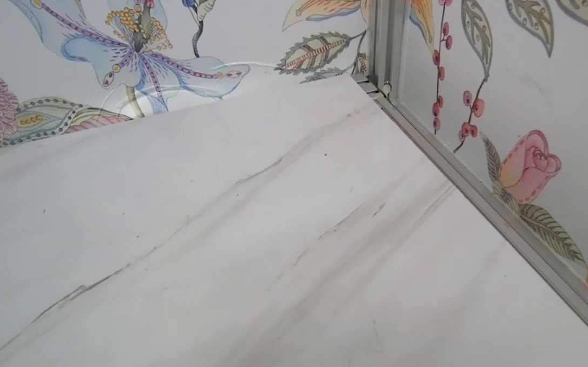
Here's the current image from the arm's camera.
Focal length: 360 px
How far back from the lens is point <359, 207>?
[A] 6.9 inches
[B] 4.2 inches
[C] 18.3 inches
[D] 11.2 inches
[D]

How far back from the lens is point <20, 132>?
[A] 12.3 inches
[B] 37.1 inches
[C] 25.7 inches
[D] 17.8 inches
[D]

How far back from the lens is point <170, 352>?
[A] 62.3 inches
[B] 8.5 inches
[C] 16.4 inches
[D] 32.0 inches
[B]

How far back from the lens is point <465, 241>?
[A] 9.7 inches
[B] 6.3 inches
[A]

How far back from the lens is point <156, 297>?
[A] 5.2 inches
[B] 2.8 inches
[C] 18.1 inches
[D] 9.7 inches
[D]

How far back from the lens is point <450, 347>?
[A] 15.5 inches
[B] 7.6 inches
[C] 3.7 inches
[D] 1.8 inches
[B]

what depth is point <441, 10> at
[A] 6.8 inches
[B] 14.7 inches
[C] 10.0 inches
[B]

